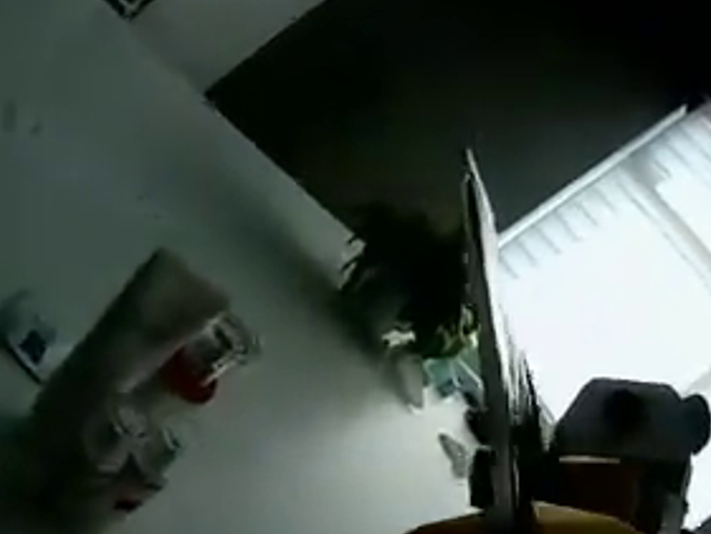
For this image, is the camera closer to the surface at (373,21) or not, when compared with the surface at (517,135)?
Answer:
no
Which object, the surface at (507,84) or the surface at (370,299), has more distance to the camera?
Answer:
surface at (507,84)
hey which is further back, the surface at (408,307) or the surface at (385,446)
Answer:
surface at (408,307)
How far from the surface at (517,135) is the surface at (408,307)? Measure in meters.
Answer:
1.99
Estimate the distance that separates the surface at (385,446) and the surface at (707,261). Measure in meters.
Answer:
2.16
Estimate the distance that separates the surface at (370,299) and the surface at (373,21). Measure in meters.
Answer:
2.90
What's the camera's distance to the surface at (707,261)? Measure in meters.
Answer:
2.20
